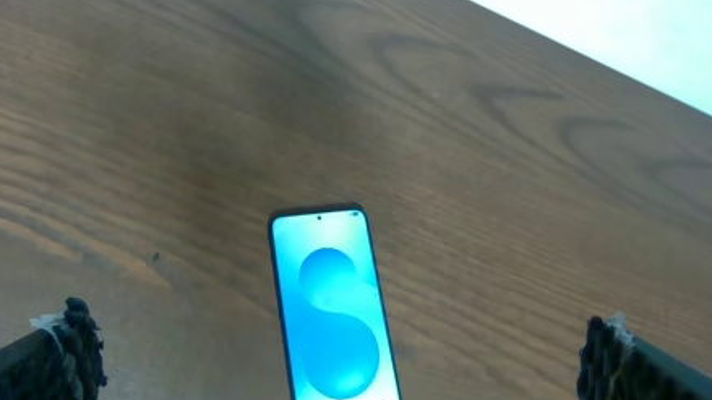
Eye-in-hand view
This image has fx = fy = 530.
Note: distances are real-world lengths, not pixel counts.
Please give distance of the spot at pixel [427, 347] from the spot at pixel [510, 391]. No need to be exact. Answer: As the crow flies, the spot at pixel [427, 347] to the spot at pixel [510, 391] is 0.08 metres.
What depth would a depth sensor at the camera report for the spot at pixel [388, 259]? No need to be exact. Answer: Measured from the camera, the spot at pixel [388, 259] is 0.41 metres away.
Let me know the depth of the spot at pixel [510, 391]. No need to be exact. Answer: The camera is separated from the spot at pixel [510, 391] by 0.41 metres.
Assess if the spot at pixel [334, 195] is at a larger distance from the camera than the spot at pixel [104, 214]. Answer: Yes
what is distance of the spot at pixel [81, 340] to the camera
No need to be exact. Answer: In camera coordinates, the spot at pixel [81, 340] has a depth of 0.10 metres.
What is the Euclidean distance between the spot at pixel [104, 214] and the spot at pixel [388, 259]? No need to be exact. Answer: The real-world distance between the spot at pixel [104, 214] and the spot at pixel [388, 259] is approximately 0.20 metres.
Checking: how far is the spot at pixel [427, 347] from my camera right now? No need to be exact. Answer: Seen from the camera, the spot at pixel [427, 347] lies at a depth of 0.40 metres.
